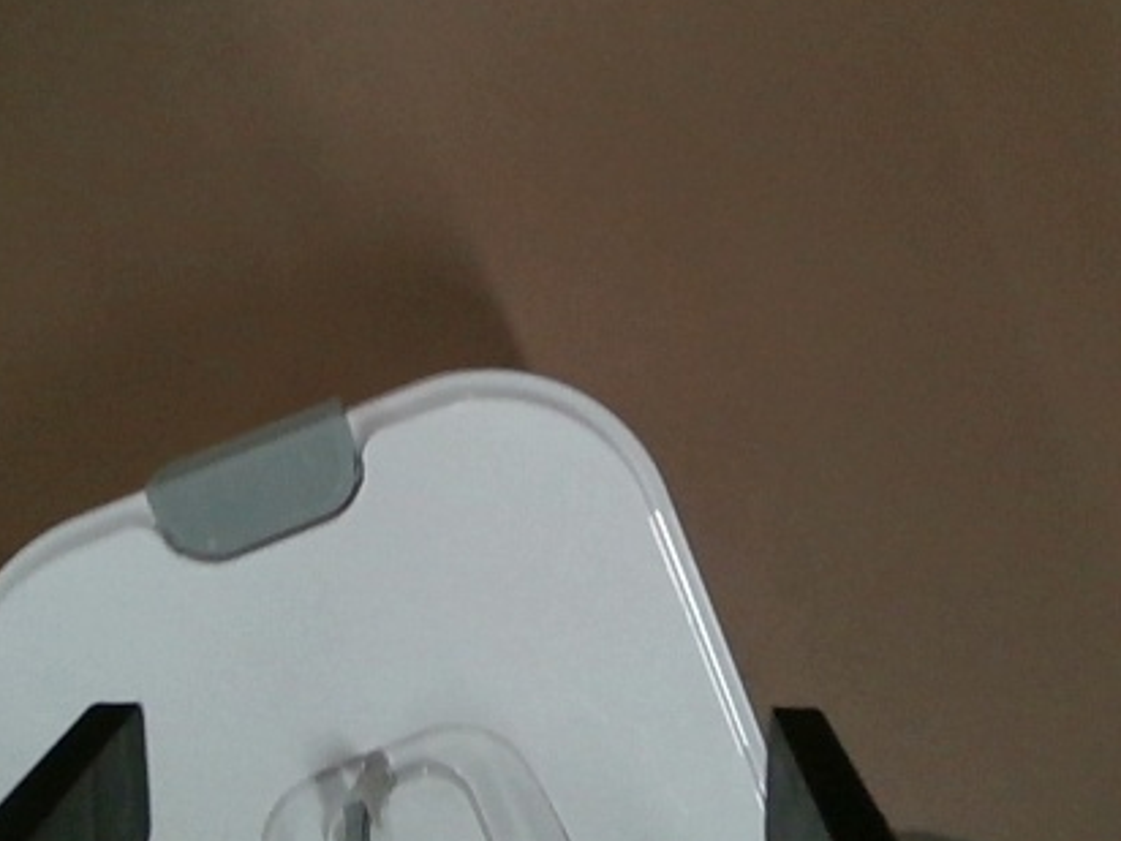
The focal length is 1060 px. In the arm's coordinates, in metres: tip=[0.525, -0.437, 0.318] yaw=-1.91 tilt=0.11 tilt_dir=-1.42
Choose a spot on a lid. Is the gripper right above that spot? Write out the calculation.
Lid: at (455, 747)
Spot straight below the gripper: (440, 544)
Offset right in the picture ≈ 0.003 m
Offset up in the picture ≈ -0.067 m
Picture right, in the arm's axes = (cos(yaw), sin(yaw)) = (cos(-1.91), sin(-1.91)) = (-0.333, -0.943)
Picture up, in the arm's axes = (-sin(yaw), cos(yaw)) = (0.943, -0.333)
Move = offset right × picture right + offset up × picture up = 0.003 × (-0.333, -0.943) + (-0.067) × (0.943, -0.333) = (-0.064, 0.019) m
Target = tip + move = (0.525, -0.437) + (-0.064, 0.019) = (0.461, -0.418) m
Length of the move = √((-0.064)² + 0.019²) = 0.067 m
Lined up (within 0.02 m)? 0.067 ≥ 0.02, so no
